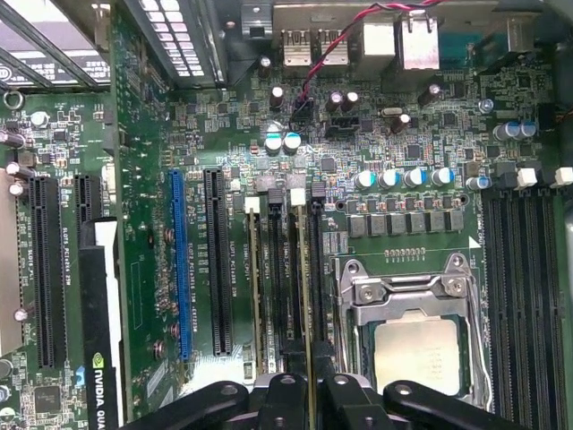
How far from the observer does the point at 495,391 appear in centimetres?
18.3

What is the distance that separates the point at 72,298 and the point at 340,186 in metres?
0.144

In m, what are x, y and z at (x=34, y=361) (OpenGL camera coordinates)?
(-0.123, -0.069, -0.170)

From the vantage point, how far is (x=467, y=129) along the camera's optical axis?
0.616 ft

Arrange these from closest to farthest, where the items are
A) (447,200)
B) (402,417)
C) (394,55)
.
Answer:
(402,417) < (394,55) < (447,200)

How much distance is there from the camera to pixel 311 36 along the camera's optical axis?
165 millimetres

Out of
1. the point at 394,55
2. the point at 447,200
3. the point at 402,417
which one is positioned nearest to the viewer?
the point at 402,417

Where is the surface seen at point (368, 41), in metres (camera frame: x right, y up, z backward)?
(0.037, 0.079, -0.157)

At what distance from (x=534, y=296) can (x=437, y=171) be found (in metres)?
0.084

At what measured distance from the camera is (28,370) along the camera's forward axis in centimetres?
17.0

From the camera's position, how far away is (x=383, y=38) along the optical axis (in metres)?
0.157

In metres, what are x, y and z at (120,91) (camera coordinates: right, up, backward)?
(-0.052, 0.040, -0.109)

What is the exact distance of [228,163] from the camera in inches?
7.04

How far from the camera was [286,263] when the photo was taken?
0.179 m

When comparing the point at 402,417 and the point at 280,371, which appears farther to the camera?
the point at 280,371

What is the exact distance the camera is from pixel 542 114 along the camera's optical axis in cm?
19.0

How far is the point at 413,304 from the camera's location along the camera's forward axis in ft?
0.582

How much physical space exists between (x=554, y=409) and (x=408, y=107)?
0.580 ft

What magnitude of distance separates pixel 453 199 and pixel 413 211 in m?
0.024

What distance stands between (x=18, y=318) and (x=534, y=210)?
10.17 inches

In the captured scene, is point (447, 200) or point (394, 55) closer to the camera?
point (394, 55)

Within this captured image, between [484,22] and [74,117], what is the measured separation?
0.204 meters
